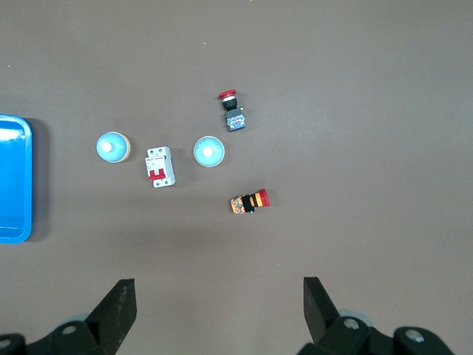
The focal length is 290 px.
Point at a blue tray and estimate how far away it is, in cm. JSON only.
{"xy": [15, 131], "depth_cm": 59.2}
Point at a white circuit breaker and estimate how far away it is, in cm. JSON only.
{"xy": [160, 170], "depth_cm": 54.2}
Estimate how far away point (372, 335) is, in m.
0.101
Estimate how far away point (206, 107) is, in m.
0.597
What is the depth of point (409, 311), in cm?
64.5
